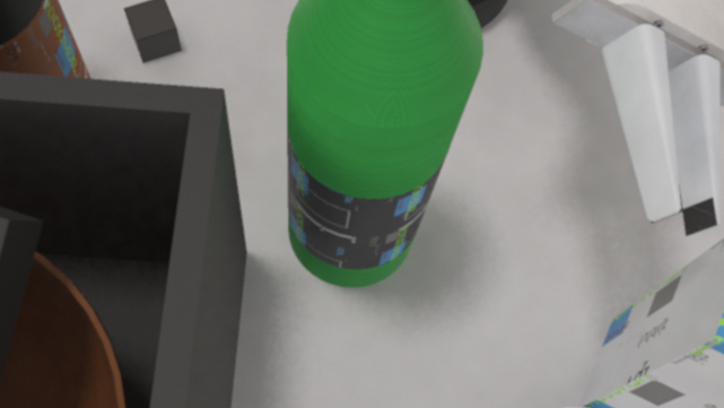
How much distance separates the camera from the bottle located at <373, 105>? [centimeters] Roughly 36.0 cm.
How far do you reckon the box located at <722, 346> is from the point at <290, 237>? [centimeters] I'd say 28.5 cm.
What's the length of the vector from the bottle located at <373, 105> to the block located at <153, 28>? [centimeters] They're about 30.8 cm apart.
depth of the block located at <153, 28>
[centimeters] The camera is 61.2 cm from the block located at <153, 28>.
I'm trying to figure out if the point at <89, 289> or the box located at <722, 346> is closer to the camera. Which? It's the box located at <722, 346>.
Is it the point at <290, 237> or the point at <31, 398> that's closer to the camera? Looks like the point at <31, 398>.
distance camera the point at <243, 121>
[centimeters] That's 62.3 cm.
